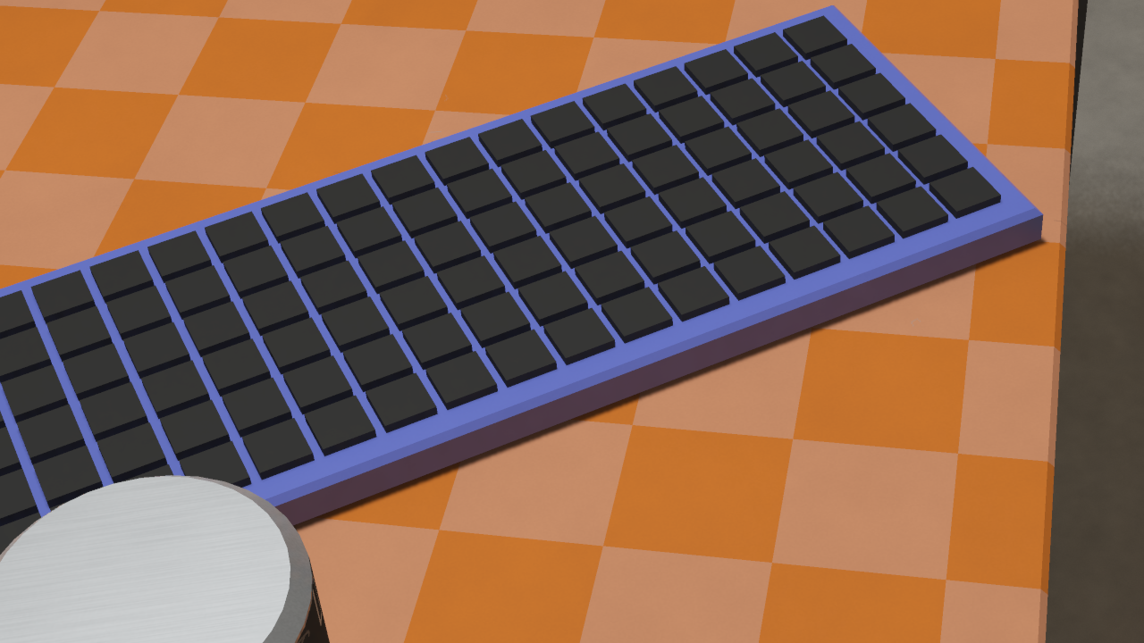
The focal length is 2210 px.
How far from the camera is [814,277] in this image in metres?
0.668

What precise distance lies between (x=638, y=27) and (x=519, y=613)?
0.888ft

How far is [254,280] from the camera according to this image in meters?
0.682

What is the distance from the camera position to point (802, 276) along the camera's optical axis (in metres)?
0.668

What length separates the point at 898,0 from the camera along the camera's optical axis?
2.600ft

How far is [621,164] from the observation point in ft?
2.327

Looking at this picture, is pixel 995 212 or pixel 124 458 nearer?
pixel 124 458

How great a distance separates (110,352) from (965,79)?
0.995 feet

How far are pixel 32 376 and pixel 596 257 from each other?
17.4 cm

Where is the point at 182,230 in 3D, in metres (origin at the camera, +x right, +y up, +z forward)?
(-0.125, 0.029, 0.707)

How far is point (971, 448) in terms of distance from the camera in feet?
2.069

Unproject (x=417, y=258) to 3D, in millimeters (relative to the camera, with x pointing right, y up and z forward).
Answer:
(-48, 20, 688)

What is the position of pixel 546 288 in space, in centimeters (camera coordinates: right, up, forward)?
(-0.8, 1.0, 66.9)

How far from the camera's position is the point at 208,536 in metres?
0.479

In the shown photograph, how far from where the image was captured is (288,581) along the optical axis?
46.8 centimetres

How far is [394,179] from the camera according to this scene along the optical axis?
28.06 inches

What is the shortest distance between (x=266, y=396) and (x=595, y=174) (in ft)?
0.441

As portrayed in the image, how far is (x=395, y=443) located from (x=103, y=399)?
90mm

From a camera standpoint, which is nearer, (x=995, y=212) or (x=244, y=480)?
(x=244, y=480)

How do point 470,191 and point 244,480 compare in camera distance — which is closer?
point 244,480

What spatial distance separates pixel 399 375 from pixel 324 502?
4.6 cm
